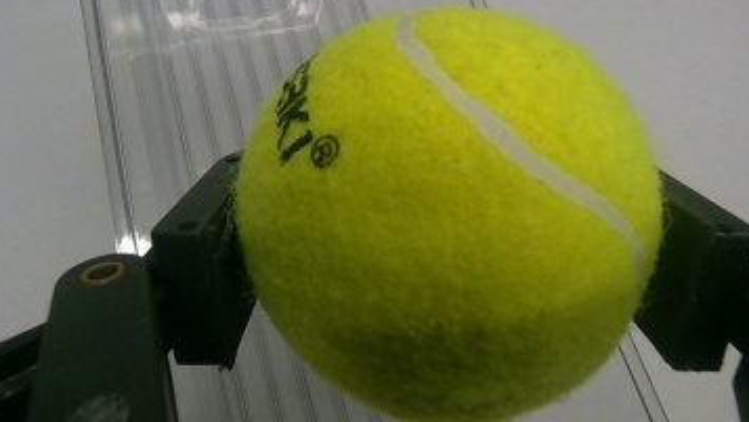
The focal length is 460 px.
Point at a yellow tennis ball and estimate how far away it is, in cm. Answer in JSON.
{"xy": [450, 211], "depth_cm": 4.2}
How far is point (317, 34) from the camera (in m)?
0.202
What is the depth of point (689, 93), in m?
0.239
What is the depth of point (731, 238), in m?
0.069
